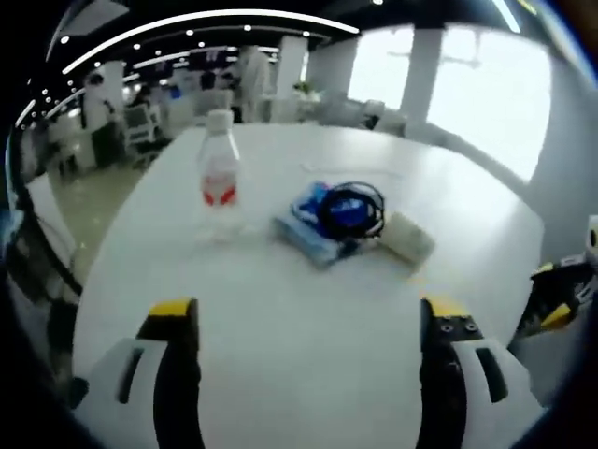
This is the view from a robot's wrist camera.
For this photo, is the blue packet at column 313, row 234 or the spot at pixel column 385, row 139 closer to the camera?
The blue packet at column 313, row 234
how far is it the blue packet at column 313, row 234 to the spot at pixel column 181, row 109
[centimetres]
Around 366.3 centimetres
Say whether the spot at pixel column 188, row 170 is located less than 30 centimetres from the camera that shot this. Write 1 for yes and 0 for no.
0
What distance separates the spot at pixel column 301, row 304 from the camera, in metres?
Around 0.213 metres
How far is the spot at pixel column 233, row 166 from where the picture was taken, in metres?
Around 0.218 metres
